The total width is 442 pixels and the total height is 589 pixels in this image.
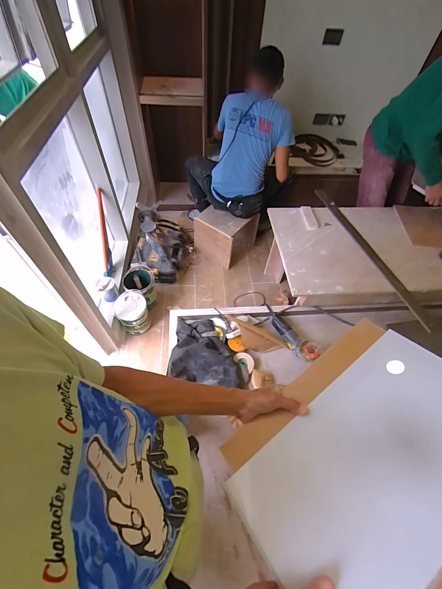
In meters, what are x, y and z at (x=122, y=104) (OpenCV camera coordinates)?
(-0.671, -1.298, 1.756)

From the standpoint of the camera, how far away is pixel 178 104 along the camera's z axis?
6.122 feet

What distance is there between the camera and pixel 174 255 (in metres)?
1.969

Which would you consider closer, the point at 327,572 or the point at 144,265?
the point at 327,572

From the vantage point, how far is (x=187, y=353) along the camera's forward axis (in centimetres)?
104.4

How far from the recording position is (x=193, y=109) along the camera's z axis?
74.99 inches

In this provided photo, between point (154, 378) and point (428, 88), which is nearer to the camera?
point (154, 378)

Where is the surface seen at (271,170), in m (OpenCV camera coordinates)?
(0.386, -0.949, 1.968)

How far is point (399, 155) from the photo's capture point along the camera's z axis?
1.457m

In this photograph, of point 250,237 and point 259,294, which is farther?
point 250,237

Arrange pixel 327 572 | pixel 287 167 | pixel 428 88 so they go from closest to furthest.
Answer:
pixel 327 572 → pixel 428 88 → pixel 287 167

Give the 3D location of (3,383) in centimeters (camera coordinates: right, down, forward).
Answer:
(-15.4, 6.3, 18.2)

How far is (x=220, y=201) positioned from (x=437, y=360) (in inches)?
62.46

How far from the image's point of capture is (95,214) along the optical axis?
1566 mm

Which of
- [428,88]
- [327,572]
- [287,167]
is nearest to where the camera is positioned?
[327,572]

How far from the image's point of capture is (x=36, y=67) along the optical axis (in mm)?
1492

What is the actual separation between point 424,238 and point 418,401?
153.5cm

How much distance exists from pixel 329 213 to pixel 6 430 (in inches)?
66.01

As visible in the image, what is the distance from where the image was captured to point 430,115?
1.235m

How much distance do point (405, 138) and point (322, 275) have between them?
91.0 centimetres

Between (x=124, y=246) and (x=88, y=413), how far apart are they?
1760 mm

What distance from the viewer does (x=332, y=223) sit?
1.484 m

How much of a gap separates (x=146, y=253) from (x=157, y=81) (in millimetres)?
1328
